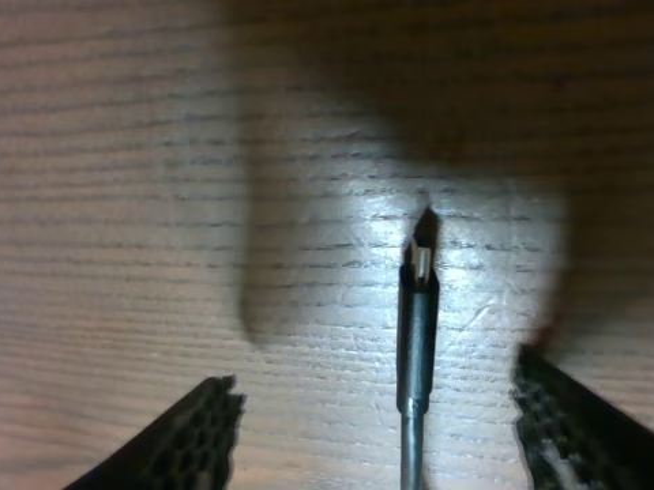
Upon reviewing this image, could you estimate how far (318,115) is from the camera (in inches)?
2.68

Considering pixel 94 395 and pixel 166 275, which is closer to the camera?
pixel 166 275

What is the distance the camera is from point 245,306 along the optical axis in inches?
3.81

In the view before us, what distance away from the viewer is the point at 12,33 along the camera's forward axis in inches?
2.82

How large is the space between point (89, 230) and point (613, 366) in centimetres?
11.0

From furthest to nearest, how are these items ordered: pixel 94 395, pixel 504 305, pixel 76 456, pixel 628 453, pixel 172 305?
pixel 76 456 > pixel 94 395 > pixel 172 305 > pixel 504 305 > pixel 628 453

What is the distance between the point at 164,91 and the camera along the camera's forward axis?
0.235 feet

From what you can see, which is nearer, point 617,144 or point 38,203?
point 617,144

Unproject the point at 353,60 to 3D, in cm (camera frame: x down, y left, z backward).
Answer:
(-2.6, -0.4, -6.2)

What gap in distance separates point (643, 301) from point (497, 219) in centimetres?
3.1

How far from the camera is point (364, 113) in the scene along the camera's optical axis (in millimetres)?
66

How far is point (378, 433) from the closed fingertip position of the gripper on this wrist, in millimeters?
26

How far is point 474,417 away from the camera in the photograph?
4.03 inches

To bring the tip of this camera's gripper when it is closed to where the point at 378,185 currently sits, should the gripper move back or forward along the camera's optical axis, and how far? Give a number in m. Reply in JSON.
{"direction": "back", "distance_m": 0.022}

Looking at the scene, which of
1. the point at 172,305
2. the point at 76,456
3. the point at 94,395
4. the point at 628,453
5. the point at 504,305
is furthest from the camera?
the point at 76,456

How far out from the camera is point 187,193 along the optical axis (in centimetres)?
8.3

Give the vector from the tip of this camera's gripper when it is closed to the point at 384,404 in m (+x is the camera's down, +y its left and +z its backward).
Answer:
(0.005, -0.007, -0.012)

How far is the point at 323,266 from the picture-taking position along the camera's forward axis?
85mm

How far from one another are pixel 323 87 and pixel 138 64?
0.03m

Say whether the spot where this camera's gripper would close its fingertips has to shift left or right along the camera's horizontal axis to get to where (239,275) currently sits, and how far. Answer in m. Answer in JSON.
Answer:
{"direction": "left", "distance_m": 0.025}

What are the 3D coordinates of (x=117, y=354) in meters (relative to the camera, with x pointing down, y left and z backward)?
(0.028, 0.054, -0.118)

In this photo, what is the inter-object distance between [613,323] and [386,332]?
1.71 inches

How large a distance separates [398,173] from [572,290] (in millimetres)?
39

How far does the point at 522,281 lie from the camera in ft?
0.25

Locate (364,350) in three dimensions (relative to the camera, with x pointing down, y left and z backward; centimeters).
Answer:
(2.3, -0.8, -9.7)

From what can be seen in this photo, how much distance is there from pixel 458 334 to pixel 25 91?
0.09m

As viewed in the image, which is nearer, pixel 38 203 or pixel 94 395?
pixel 38 203
